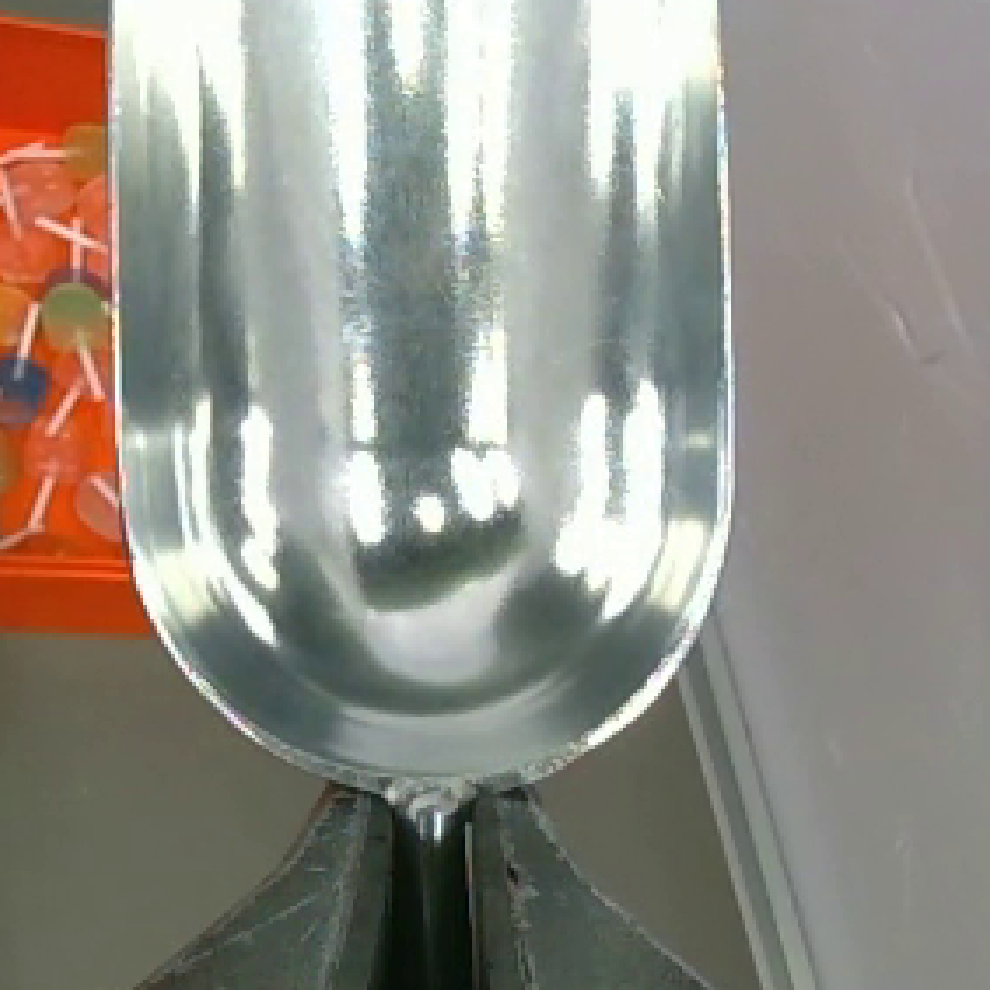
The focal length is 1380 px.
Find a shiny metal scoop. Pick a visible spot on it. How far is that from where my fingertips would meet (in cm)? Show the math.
Where the fingertips would meet: at (444, 789), depth ≈ 14.9 cm
Shiny metal scoop: at (421, 152), depth ≈ 13.5 cm
Forward = object depth − fingertip depth = 13.5 − 14.9 = -1.4 cm
Right of the fingertips ≈ -0.2 cm
Down from the fingertips ≈ -6.5 cm
Total distance = √(forward² + right² + down²) = √((-1.4)² + (-0.2)² + (-6.5)²) = 6.7 cm
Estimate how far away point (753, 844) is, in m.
0.475
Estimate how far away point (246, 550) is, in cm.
14.1
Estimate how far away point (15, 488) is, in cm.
43.7
